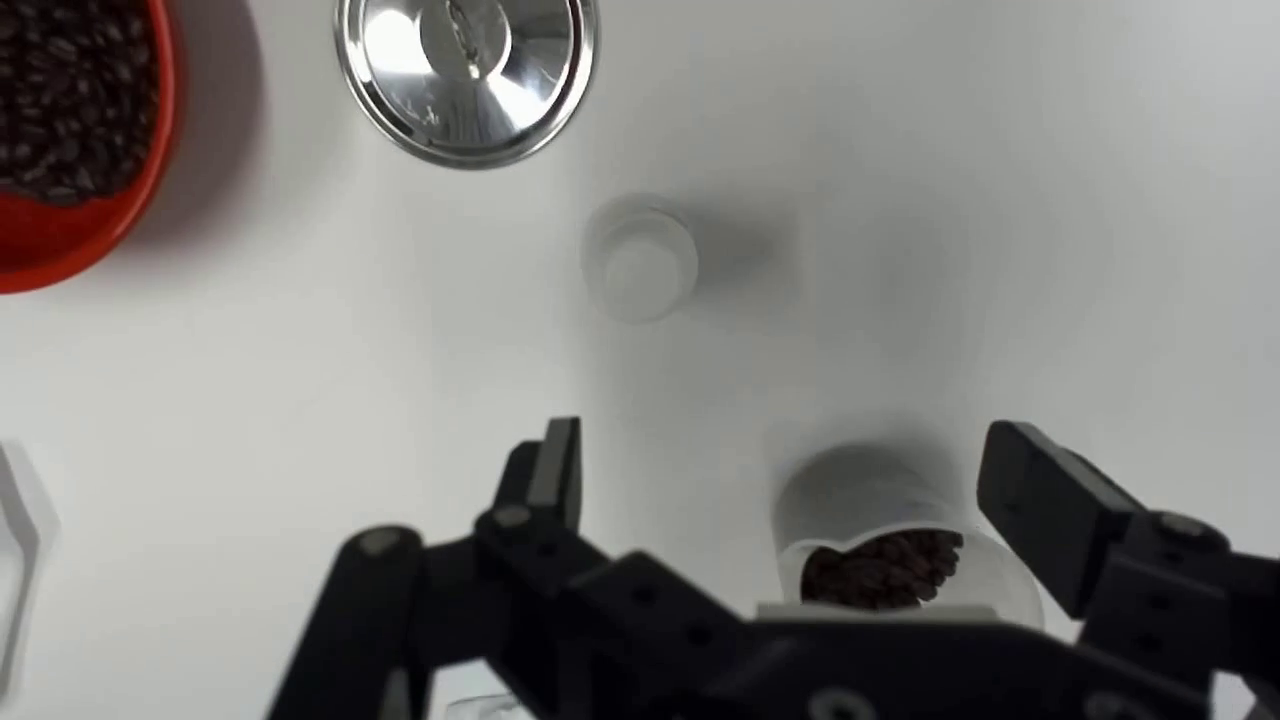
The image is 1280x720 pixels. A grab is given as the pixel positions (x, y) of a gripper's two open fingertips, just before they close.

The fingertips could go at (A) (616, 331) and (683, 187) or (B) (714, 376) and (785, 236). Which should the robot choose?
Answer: A

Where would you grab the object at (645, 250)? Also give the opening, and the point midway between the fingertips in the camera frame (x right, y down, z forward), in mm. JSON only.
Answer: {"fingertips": [[567, 236], [723, 285]], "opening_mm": 58, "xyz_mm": [2, -36, 263]}

